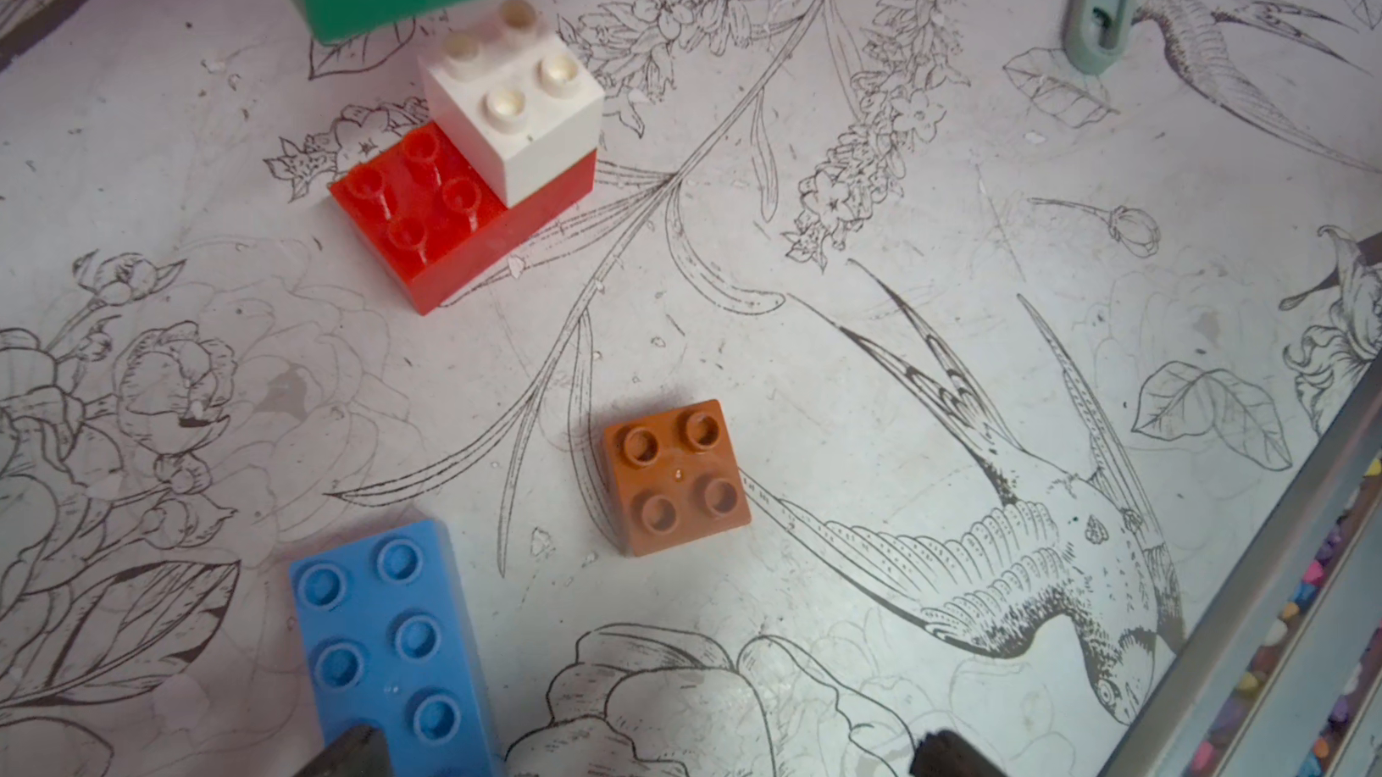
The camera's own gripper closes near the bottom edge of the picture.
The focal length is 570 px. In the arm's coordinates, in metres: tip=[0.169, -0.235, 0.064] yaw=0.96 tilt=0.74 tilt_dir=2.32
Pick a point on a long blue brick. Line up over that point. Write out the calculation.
Long blue brick: pixel (391, 671)
Spot straight below the gripper: (617, 698)
Error right in the picture ≈ -0.053 m
Error up in the picture ≈ 0.010 m
Picture right, in the arm's axes = (cos(yaw), sin(yaw)) = (cos(0.96), sin(0.96)) = (0.574, 0.819)
Picture up, in the arm's axes = (-sin(yaw), cos(yaw)) = (-0.819, 0.574)
Move = error right * picture right + error up * picture up = -0.053 * (0.574, 0.819) + 0.010 * (-0.819, 0.574) = (-0.039, -0.038) m
New position = tip + move = (0.169, -0.235) + (-0.039, -0.038) = (0.130, -0.273) m
Length of the move = sqrt((-0.039)^2 + (-0.038)^2) = 0.054 m
Lined up before moving (within 0.02 m)? 0.054 >= 0.02, so no
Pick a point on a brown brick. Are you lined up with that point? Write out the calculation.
Brown brick: pixel (677, 476)
Spot straight below the gripper: (617, 698)
Error right in the picture ≈ 0.012 m
Error up in the picture ≈ 0.053 m
Picture right, in the arm's axes = (cos(yaw), sin(yaw)) = (cos(0.96), sin(0.96)) = (0.574, 0.819)
Picture up, in the arm's axes = (-sin(yaw), cos(yaw)) = (-0.819, 0.574)
Move = error right * picture right + error up * picture up = 0.012 * (0.574, 0.819) + 0.053 * (-0.819, 0.574) = (-0.037, 0.040) m
New position = tip + move = (0.169, -0.235) + (-0.037, 0.040) = (0.132, -0.195) m
Length of the move = sqrt((-0.037)^2 + 0.040^2) = 0.054 m
Lined up (within 0.02 m)? 0.054 >= 0.02, so no
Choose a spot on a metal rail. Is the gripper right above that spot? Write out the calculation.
Metal rail: pixel (1271, 596)
Spot straight below the gripper: (617, 698)
Error right in the picture ≈ 0.223 m
Error up in the picture ≈ 0.025 m
Picture right, in the arm's axes = (cos(yaw), sin(yaw)) = (cos(0.96), sin(0.96)) = (0.574, 0.819)
Picture up, in the arm's axes = (-sin(yaw), cos(yaw)) = (-0.819, 0.574)
Move = error right * picture right + error up * picture up = 0.223 * (0.574, 0.819) + 0.025 * (-0.819, 0.574) = (0.108, 0.197) m
New position = tip + move = (0.169, -0.235) + (0.108, 0.197) = (0.277, -0.038) m
Length of the move = sqrt(0.108^2 + 0.197^2) = 0.225 m
Lined up (within 0.02 m)? 0.225 >= 0.02, so no
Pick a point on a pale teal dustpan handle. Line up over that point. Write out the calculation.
Pale teal dustpan handle: pixel (1103, 11)
Spot straight below the gripper: (617, 698)
Error right in the picture ≈ 0.190 m
Error up in the picture ≈ 0.238 m
Picture right, in the arm's axes = (cos(yaw), sin(yaw)) = (cos(0.96), sin(0.96)) = (0.574, 0.819)
Picture up, in the arm's axes = (-sin(yaw), cos(yaw)) = (-0.819, 0.574)
Move = error right * picture right + error up * picture up = 0.190 * (0.574, 0.819) + 0.238 * (-0.819, 0.574) = (-0.086, 0.292) m
New position = tip + move = (0.169, -0.235) + (-0.086, 0.292) = (0.083, 0.057) m
Length of the move = sqrt((-0.086)^2 + 0.292^2) = 0.304 m
Lined up before moving (within 0.02 m)? 0.304 >= 0.02, so no
